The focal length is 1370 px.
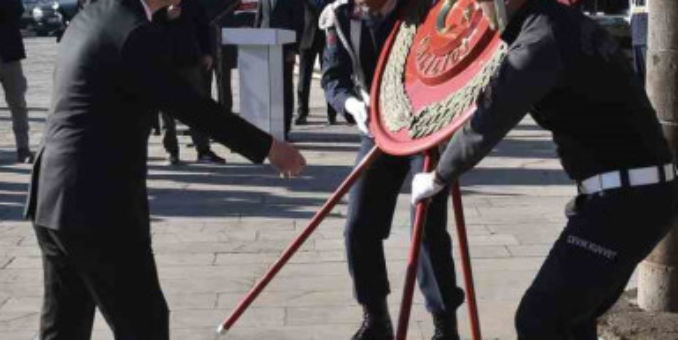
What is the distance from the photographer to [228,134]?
4515 mm

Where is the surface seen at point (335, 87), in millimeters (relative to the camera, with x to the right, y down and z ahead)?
(-15, -365, 6013)

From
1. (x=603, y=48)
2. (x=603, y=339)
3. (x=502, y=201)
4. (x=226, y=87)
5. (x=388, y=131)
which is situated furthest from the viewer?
(x=226, y=87)

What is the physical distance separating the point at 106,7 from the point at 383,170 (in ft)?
5.69

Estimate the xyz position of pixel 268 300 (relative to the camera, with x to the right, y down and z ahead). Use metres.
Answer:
(-0.37, 0.68, 7.20)

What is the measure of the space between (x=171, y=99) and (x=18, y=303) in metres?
3.21

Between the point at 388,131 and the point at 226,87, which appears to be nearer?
the point at 388,131

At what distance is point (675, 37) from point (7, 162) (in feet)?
26.8

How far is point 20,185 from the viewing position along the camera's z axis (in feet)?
37.7

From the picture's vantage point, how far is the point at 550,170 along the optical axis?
11.8 meters

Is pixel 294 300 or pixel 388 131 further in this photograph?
pixel 294 300

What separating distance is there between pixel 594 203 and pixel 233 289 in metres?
3.45

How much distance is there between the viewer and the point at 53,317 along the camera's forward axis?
4.77 m

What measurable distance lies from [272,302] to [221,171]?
5059 mm

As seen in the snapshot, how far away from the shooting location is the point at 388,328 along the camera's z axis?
616cm

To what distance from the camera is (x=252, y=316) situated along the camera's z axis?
6.87 meters

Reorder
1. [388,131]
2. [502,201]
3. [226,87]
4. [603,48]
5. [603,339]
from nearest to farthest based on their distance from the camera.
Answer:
[603,48], [388,131], [603,339], [502,201], [226,87]

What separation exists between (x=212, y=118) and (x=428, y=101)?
998mm

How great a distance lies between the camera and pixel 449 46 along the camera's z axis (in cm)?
525

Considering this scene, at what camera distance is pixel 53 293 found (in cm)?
474

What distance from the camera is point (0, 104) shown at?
60.8 ft

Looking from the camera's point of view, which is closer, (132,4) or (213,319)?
(132,4)

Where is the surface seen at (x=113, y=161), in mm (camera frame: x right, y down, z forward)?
(-733, -30, 4480)
